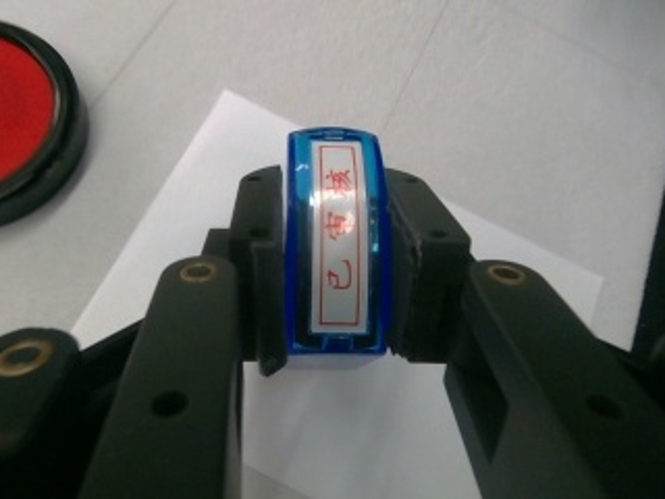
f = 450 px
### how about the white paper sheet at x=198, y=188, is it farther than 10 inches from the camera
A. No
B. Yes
A

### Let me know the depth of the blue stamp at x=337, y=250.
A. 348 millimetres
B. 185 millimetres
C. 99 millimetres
C

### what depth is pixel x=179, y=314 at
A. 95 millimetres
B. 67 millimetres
B

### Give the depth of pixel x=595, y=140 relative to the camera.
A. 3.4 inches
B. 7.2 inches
B

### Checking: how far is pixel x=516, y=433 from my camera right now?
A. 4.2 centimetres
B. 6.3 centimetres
B

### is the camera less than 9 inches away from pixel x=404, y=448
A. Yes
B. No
A

